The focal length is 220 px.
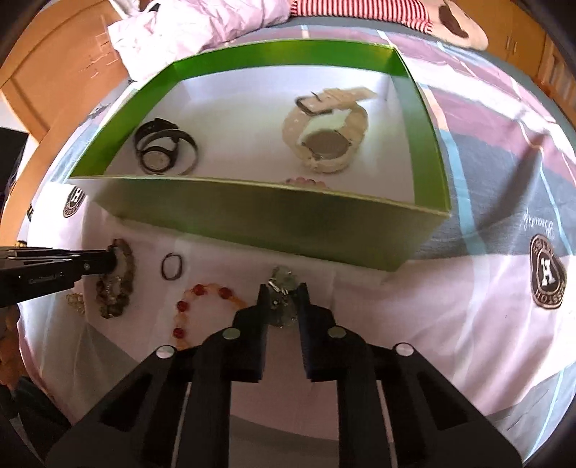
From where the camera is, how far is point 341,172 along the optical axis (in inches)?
6.64

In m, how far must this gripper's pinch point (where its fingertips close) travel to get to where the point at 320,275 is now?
0.025

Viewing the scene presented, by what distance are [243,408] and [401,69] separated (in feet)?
0.920

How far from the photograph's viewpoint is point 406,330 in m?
0.113

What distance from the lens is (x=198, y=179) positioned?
0.090 m

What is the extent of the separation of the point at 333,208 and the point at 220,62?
25.6 centimetres

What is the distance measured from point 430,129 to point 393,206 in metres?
0.058

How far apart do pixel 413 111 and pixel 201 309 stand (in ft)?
0.648

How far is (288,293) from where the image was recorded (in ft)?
0.393

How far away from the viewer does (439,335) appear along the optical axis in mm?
106

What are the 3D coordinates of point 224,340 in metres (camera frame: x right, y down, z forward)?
(-0.022, 0.039, 0.073)

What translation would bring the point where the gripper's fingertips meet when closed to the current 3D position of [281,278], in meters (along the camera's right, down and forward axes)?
(-0.003, -0.011, 0.000)

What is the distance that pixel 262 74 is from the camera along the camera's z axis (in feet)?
0.710

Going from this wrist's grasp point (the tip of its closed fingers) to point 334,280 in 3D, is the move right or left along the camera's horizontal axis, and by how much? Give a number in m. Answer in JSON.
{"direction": "right", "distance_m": 0.030}

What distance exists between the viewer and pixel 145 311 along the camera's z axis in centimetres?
14.2

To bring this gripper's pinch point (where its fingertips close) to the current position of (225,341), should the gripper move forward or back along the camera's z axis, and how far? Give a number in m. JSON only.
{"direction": "back", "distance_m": 0.056}

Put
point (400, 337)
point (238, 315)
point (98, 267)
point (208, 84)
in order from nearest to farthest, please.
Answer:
point (238, 315) < point (400, 337) < point (98, 267) < point (208, 84)

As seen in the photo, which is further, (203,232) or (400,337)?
(203,232)

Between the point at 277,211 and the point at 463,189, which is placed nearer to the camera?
the point at 277,211

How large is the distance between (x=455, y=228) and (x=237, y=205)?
0.521 feet

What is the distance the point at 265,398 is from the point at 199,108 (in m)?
0.323

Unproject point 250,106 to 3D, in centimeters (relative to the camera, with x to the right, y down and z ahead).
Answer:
(-4.0, -15.2, 23.0)

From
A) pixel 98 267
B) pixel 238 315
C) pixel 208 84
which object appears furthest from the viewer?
pixel 208 84

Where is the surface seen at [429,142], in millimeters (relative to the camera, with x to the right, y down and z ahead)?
(74, -47, 88)

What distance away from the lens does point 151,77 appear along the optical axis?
0.394 m

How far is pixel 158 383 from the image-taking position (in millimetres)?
49

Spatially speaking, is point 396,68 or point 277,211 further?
point 396,68
